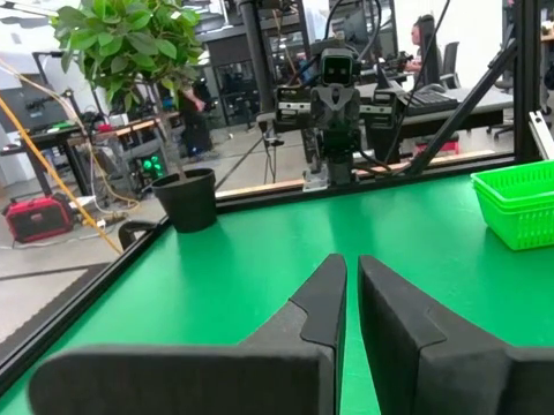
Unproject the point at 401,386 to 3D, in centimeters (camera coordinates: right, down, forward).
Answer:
(2.3, 3.3, 6.6)

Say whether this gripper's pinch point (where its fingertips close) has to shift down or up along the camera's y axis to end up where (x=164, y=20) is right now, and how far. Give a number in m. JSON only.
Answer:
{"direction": "up", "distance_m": 0.331}

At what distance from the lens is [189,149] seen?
4841mm

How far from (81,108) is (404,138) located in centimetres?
405.3

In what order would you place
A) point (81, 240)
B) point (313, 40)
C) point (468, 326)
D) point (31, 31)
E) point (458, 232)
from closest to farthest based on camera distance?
point (468, 326) < point (458, 232) < point (313, 40) < point (81, 240) < point (31, 31)

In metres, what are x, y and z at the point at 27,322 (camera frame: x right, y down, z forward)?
(-1.503, 0.697, 2.391)

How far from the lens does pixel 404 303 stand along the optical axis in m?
0.071

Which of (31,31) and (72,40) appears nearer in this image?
(72,40)

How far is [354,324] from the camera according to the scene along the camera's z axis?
0.379m

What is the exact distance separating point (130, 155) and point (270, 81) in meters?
3.960

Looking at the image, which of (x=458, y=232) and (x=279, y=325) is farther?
(x=458, y=232)

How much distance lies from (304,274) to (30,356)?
32.9 centimetres

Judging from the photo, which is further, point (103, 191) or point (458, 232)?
point (103, 191)

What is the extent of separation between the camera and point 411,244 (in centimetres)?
50.6

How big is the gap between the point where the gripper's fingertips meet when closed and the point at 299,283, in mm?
381

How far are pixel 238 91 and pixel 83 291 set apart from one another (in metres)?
4.666

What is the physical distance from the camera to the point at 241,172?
384.0 cm

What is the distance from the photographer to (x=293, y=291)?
0.466 meters

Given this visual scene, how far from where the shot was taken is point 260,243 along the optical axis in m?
0.627

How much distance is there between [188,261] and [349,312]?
319 millimetres

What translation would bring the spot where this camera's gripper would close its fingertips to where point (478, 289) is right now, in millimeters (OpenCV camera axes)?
(195, 68, 272)

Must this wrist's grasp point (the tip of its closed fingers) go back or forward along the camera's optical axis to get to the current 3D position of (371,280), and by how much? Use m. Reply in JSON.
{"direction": "back", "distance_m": 0.023}

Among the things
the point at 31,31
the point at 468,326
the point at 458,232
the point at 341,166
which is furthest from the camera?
the point at 31,31

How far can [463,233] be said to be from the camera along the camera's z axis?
1.640 feet

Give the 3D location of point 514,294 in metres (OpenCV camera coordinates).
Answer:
(0.244, 0.090, 0.359)

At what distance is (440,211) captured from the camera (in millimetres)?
588

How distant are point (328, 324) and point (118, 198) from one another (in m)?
4.995
